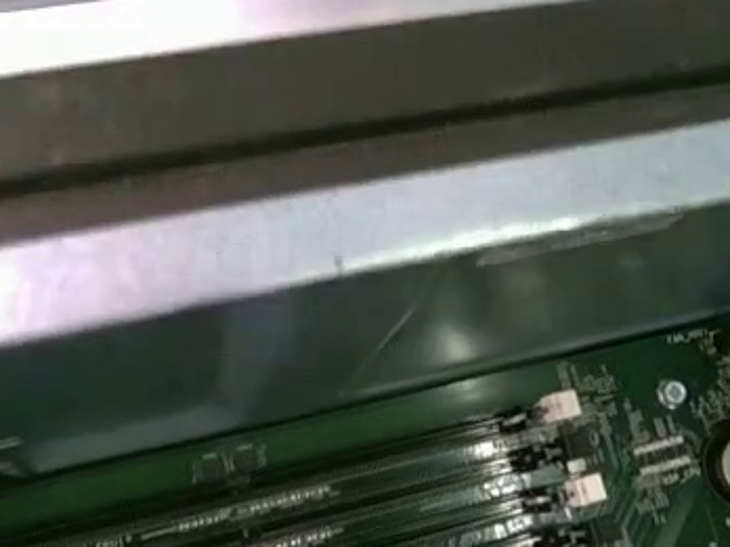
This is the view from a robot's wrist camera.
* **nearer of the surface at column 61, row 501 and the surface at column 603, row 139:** the surface at column 603, row 139
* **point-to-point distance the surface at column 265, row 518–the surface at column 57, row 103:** 15 centimeters
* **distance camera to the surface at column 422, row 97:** 6 centimeters
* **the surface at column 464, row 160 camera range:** 6 centimeters
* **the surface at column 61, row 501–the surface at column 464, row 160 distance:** 16 centimeters
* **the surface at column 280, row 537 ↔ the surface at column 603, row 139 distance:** 15 centimeters
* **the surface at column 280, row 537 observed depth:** 19 centimeters
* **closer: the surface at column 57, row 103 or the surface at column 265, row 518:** the surface at column 57, row 103
